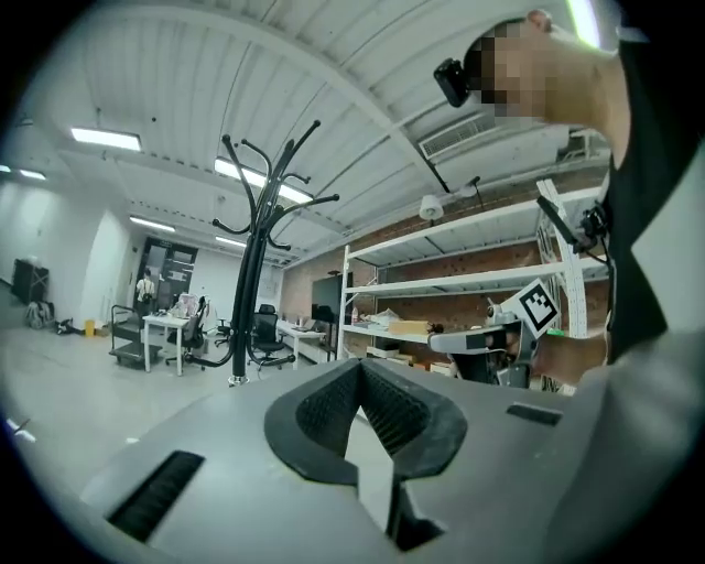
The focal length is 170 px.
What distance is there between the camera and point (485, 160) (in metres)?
1.13

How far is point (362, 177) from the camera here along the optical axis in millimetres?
2023

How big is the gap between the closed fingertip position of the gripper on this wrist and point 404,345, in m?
2.06

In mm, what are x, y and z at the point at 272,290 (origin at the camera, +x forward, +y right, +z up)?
(5355, -2849, -358)

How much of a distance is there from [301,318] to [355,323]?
2309mm

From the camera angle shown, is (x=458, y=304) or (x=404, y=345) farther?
(x=404, y=345)

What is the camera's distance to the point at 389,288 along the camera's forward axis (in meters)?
1.50

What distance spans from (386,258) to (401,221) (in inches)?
29.55

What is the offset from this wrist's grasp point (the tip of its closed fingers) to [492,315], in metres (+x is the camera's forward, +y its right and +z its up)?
(0.133, 0.236, -0.010)

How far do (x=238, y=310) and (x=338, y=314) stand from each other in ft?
6.75

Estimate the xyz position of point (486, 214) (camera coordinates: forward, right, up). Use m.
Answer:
(0.970, 0.942, 0.474)

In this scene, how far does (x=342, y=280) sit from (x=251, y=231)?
202.8 cm

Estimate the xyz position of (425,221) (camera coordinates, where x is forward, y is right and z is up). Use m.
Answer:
(2.066, 0.941, 0.779)

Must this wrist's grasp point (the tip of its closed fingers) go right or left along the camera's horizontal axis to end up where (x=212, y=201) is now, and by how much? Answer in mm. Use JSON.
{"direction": "left", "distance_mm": 2714}

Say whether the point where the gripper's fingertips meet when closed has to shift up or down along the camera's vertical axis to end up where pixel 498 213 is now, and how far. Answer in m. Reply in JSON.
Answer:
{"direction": "up", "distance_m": 0.524}

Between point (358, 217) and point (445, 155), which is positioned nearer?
point (445, 155)

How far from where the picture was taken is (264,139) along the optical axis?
1.38m

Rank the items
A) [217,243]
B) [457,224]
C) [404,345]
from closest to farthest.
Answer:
1. [457,224]
2. [404,345]
3. [217,243]

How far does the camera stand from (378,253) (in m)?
1.90

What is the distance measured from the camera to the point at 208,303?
216.5 centimetres

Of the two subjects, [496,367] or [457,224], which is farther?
[457,224]

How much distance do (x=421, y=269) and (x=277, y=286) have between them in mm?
4999

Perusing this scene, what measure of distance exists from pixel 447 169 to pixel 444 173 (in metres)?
0.07

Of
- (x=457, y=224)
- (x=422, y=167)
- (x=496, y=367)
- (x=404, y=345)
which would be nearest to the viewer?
(x=496, y=367)

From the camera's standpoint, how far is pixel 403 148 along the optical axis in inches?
51.52

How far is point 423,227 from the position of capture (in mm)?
2076

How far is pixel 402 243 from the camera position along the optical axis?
155.9cm
